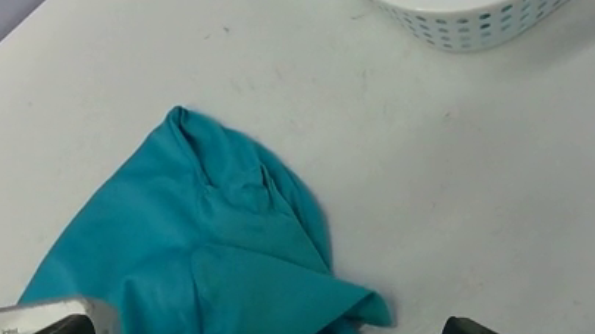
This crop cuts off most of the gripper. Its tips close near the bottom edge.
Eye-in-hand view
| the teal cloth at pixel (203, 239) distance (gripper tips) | 25.9 centimeters |
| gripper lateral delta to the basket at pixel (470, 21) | 11.5 centimeters to the right |
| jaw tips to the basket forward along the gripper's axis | 21.7 centimeters |
